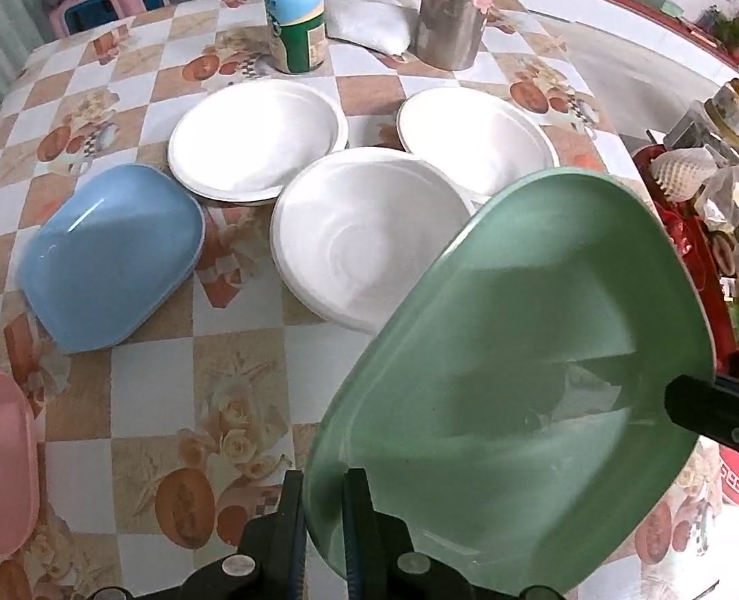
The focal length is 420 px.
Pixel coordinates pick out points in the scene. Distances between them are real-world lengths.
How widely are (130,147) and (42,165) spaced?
109mm

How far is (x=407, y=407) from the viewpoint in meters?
0.12

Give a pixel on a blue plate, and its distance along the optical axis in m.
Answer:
(113, 264), 0.278 m

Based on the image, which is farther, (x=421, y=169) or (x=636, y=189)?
(x=636, y=189)

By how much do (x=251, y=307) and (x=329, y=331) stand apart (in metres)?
0.06

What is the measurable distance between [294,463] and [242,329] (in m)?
0.10

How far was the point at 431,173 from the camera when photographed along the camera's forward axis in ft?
0.91

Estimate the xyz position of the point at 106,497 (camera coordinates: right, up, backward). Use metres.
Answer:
(-0.173, -0.125, -0.215)

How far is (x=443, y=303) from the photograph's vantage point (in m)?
0.12

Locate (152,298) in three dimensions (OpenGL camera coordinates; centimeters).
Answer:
(-13.8, 0.5, -24.6)

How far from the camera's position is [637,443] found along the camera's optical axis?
0.453 feet

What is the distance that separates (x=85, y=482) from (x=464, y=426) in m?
0.25

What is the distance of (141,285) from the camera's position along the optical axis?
0.27 metres

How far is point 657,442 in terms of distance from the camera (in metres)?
0.13

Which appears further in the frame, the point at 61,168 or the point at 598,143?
the point at 598,143

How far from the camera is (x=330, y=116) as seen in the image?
302mm

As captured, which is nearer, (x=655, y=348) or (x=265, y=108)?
(x=655, y=348)

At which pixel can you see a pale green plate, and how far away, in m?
(510, 391), 0.132 m

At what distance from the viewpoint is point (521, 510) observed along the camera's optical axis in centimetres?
13.9
